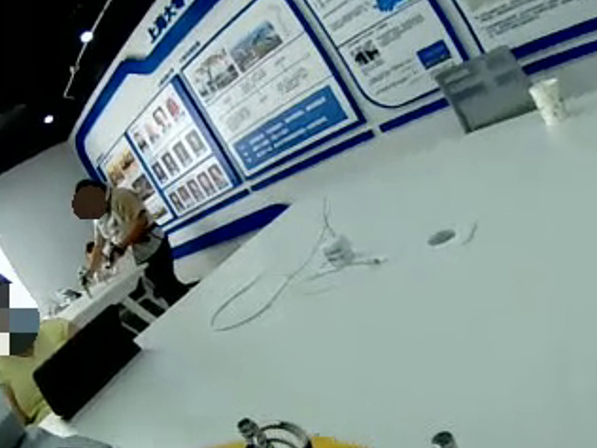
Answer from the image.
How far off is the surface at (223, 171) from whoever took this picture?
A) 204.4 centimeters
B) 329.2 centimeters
B
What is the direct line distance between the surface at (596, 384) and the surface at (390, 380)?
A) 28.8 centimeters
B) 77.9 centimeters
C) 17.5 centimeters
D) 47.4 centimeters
C
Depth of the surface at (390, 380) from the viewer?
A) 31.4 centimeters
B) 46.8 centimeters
A
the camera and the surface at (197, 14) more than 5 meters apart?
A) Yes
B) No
B
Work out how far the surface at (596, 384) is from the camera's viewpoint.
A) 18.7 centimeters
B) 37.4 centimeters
A
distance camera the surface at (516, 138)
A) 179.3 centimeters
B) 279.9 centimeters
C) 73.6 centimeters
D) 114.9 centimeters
C
